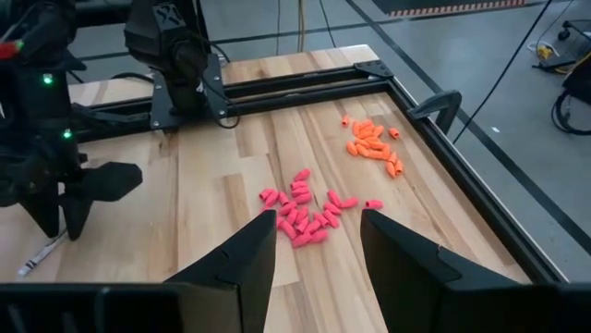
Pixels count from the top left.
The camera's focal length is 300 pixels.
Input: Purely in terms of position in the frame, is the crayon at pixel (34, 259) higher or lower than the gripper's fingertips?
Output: Lower
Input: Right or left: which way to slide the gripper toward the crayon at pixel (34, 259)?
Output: Left
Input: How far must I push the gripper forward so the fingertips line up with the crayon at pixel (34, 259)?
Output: About 19.8 cm
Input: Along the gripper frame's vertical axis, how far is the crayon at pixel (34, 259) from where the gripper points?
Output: Down by 17.1 cm
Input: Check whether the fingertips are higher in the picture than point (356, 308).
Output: Yes
